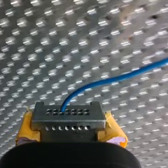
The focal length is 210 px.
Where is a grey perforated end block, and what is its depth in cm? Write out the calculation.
Location: (65, 115)
Opposite edges: (31, 121), (105, 121)
Size in pixels = 105 - 31 = 74 px
Actual size ≈ 4.5 cm
Depth = focal length · actual size / size in pixels = 210 · 4.5 / 74 = 12.8 cm
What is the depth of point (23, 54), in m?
0.235
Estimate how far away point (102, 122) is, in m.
0.128
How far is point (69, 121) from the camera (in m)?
0.128
